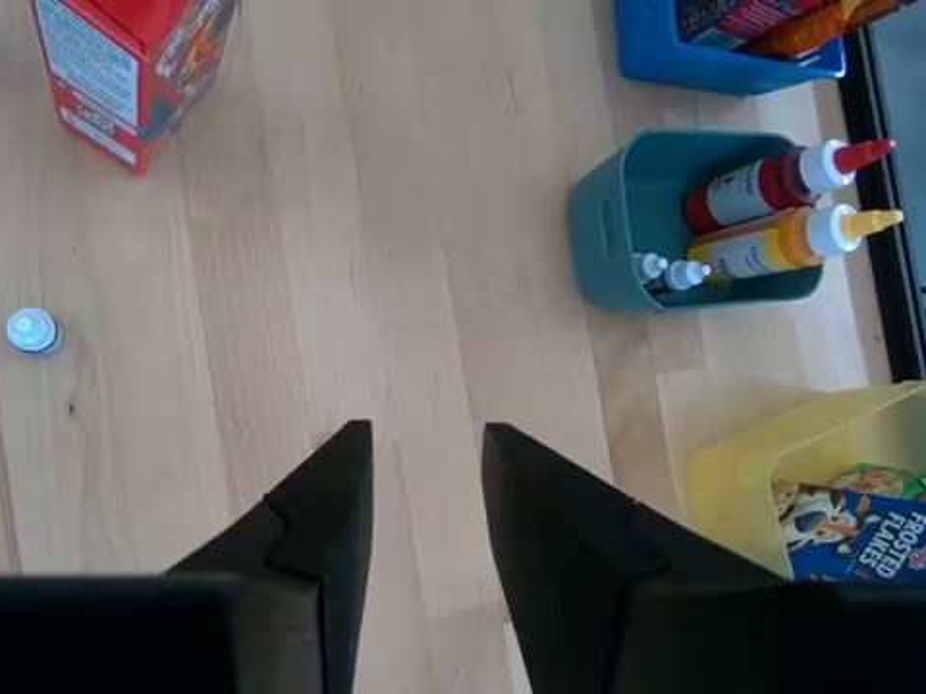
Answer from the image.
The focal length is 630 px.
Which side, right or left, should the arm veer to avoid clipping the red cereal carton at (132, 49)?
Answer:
Right.
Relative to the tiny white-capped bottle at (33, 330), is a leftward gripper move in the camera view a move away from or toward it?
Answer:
Toward.
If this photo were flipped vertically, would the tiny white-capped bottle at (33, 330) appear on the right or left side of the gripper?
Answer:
Left.
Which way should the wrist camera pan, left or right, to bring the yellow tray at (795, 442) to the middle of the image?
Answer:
Right.
